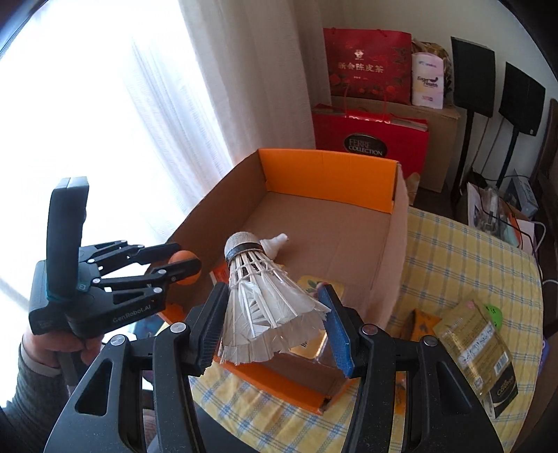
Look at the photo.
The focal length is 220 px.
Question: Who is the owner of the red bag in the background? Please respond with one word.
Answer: Unknown

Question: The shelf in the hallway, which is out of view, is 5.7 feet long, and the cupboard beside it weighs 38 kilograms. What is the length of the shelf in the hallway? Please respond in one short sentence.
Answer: The shelf in the hallway is 5.7 feet long.

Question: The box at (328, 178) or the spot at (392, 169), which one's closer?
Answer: the spot at (392, 169)

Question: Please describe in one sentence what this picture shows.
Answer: A black gripper is positioned at an open orange and brown box on a checked surface, with a white shuttlecock between its fingers and red bags and dark panels in the background.

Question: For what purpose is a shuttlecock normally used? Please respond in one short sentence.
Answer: It is normally struck back and forth with rackets in the game of badminton.

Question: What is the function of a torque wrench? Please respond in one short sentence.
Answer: A torque wrench tightens a fastener to a specified torque.

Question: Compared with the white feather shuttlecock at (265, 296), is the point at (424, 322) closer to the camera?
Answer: nope

